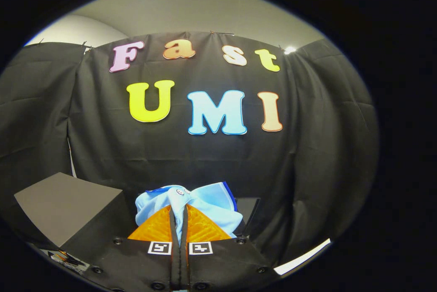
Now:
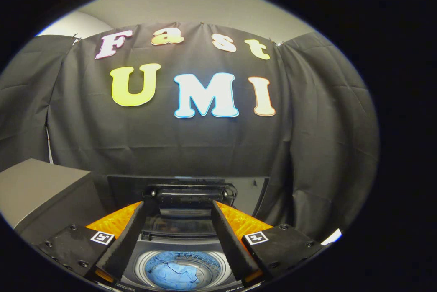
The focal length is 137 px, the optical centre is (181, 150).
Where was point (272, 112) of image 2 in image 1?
[279, 127]
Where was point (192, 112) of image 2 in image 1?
[204, 130]
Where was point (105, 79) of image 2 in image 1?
[121, 94]
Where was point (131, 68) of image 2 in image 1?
[146, 85]
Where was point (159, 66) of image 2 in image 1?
[172, 83]
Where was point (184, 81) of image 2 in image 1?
[197, 99]
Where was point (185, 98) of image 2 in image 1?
[198, 116]
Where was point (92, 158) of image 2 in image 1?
[113, 168]
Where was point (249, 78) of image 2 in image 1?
[258, 94]
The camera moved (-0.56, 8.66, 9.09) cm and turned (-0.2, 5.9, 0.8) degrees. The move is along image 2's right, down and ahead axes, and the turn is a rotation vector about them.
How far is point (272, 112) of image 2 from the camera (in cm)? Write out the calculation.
Same point in image 1: (279, 127)
Lens distortion: too large to triangulate
Estimated depth ≈ 66.9 cm
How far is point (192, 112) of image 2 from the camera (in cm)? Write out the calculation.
Same point in image 1: (204, 130)
Lens distortion: too large to triangulate
Estimated depth ≈ 69.9 cm
